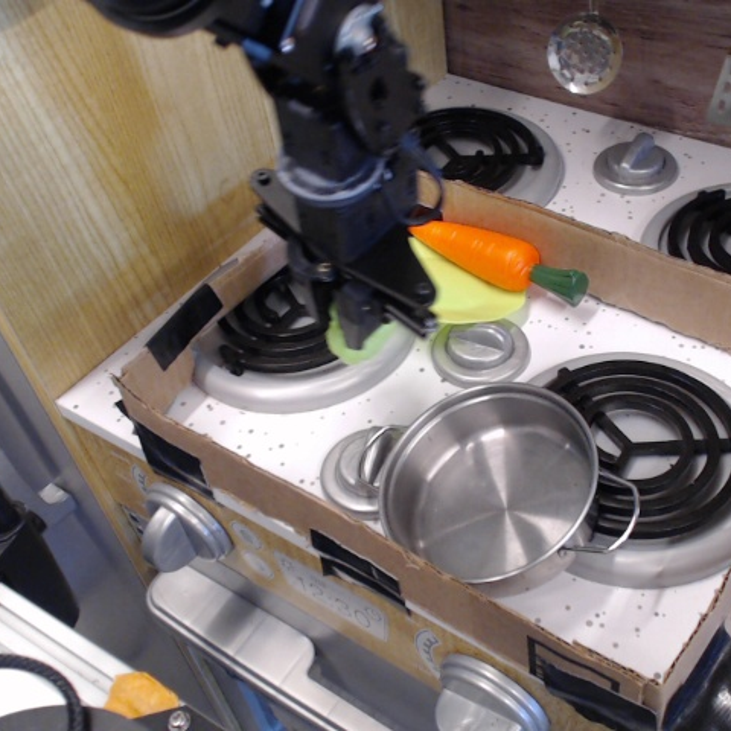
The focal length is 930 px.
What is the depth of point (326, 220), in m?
0.36
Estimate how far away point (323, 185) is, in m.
0.34
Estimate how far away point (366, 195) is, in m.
0.35
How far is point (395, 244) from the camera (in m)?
0.38
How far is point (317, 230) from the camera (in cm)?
37.1
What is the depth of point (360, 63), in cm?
28.9
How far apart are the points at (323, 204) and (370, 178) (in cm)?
2.0
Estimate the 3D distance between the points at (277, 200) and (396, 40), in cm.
9.5
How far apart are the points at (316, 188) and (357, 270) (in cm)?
4.7
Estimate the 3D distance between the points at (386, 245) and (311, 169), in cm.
5.3
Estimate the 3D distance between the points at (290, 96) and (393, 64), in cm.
3.7
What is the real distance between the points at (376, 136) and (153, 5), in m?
0.12
